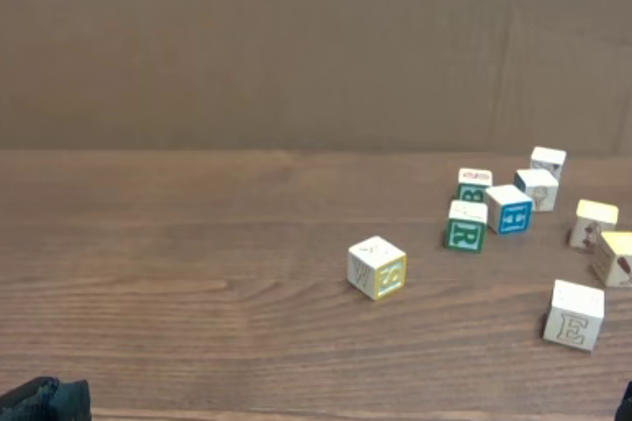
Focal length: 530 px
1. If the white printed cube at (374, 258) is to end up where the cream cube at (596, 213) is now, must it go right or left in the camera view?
right
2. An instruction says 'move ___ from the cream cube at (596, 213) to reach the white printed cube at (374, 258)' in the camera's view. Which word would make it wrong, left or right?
right
